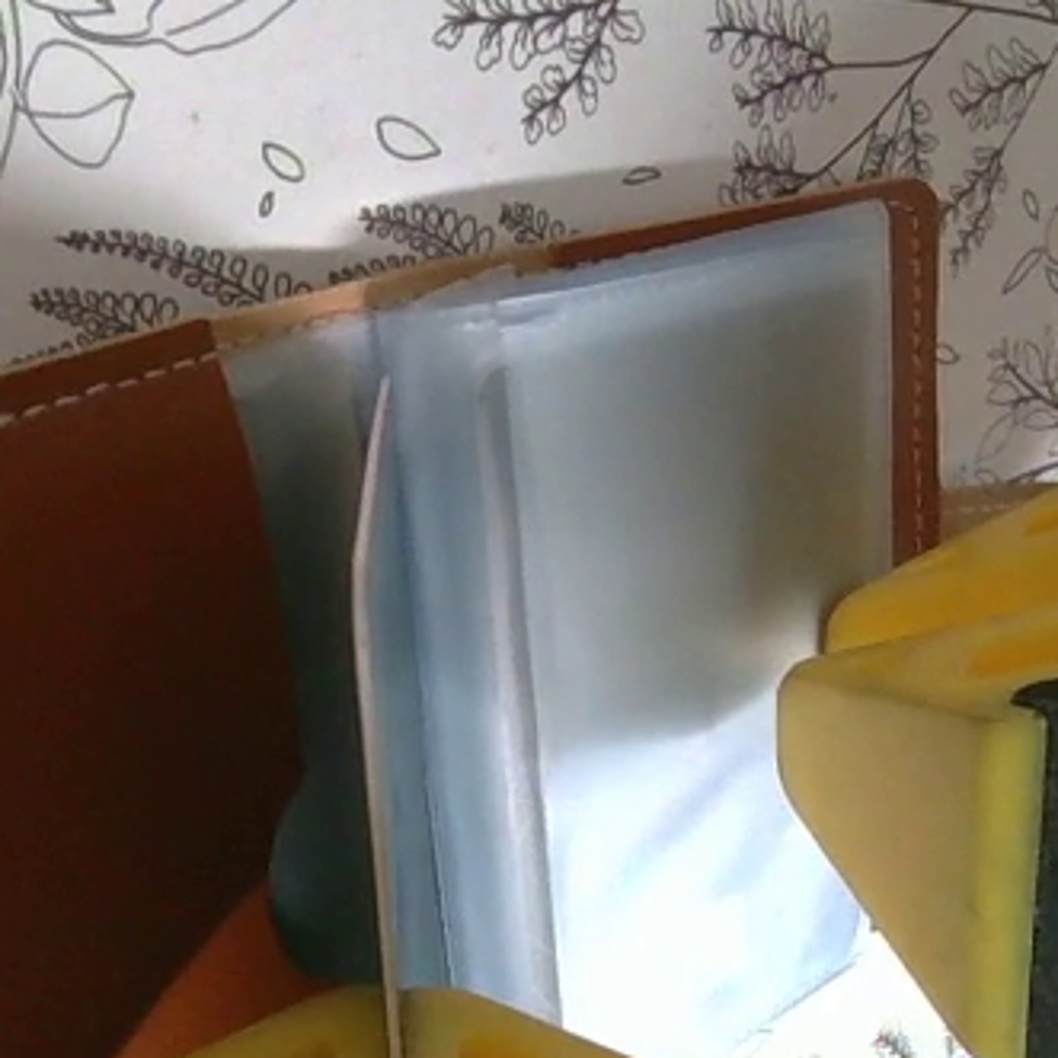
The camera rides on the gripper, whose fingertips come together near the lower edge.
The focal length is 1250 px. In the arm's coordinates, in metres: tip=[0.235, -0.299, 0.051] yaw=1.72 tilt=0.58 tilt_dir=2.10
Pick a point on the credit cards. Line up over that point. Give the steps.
Credit cards: pixel (372, 688)
Spot straight below the gripper: (230, 885)
Error right in the picture ≈ 0.012 m
Error up in the picture ≈ 0.020 m
Picture right, in the arm's axes = (cos(yaw), sin(yaw)) = (cos(1.72), sin(1.72)) = (-0.149, 0.989)
Picture up, in the arm's axes = (-sin(yaw), cos(yaw)) = (-0.989, -0.149)
Move = error right × picture right + error up × picture up = 0.012 × (-0.149, 0.989) + 0.020 × (-0.989, -0.149) = (-0.022, 0.009) m
New position = tip + move = (0.235, -0.299) + (-0.022, 0.009) = (0.213, -0.290) m
Length of the move = √((-0.022)² + 0.009²) = 0.024 m
Already lined up (within 0.02 m)? 0.024 ≥ 0.02, so no
